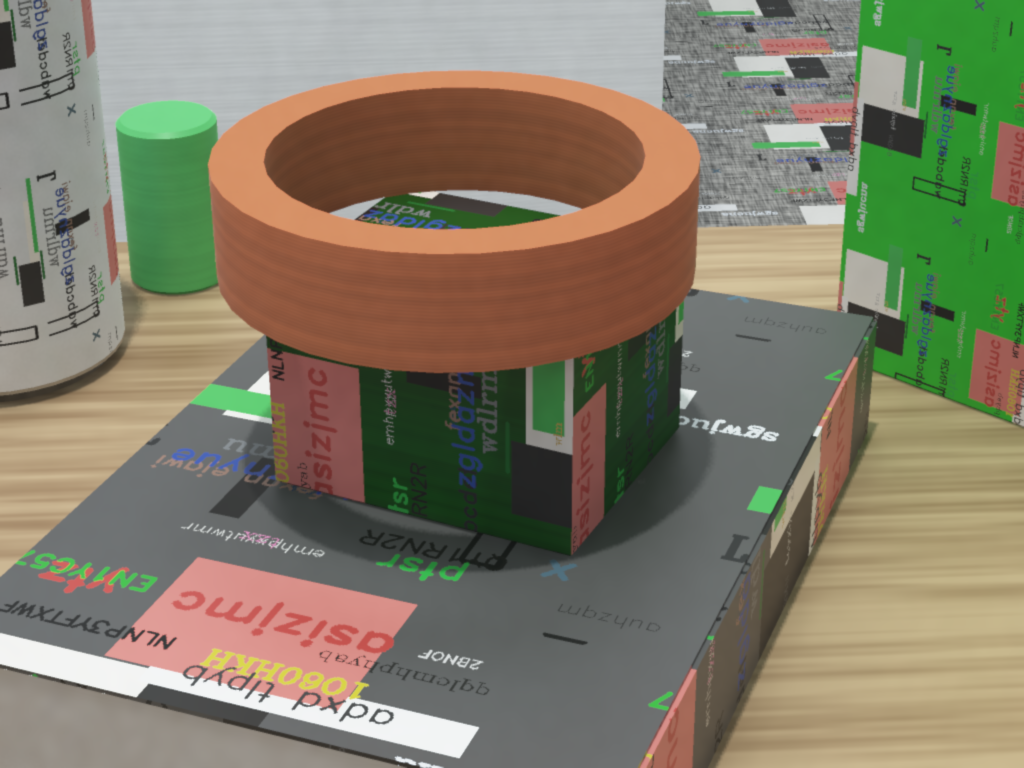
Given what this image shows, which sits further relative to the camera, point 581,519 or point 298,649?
point 581,519

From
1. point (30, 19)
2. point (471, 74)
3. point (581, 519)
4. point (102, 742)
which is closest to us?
point (102, 742)

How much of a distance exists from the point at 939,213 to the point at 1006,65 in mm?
44

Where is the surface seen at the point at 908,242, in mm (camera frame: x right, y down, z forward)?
(101, -36, 528)

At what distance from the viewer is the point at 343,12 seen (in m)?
1.624

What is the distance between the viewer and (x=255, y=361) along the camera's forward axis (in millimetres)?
488

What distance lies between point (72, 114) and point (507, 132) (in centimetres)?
12.7

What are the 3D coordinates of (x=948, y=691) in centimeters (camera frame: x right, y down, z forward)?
(9.0, 6.3, 42.6)

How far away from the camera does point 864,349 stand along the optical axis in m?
0.497

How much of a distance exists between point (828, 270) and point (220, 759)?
0.293 metres

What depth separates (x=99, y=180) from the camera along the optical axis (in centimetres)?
53.3

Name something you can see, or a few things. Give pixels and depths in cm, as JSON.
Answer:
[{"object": "cylinder", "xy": [168, 195], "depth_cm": 57.9}]

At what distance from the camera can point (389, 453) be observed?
1.381ft

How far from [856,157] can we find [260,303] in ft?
0.647

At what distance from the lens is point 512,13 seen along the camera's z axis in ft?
5.353

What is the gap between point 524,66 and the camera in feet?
5.423

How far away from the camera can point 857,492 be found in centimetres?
49.6

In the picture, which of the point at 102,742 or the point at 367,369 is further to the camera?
the point at 367,369
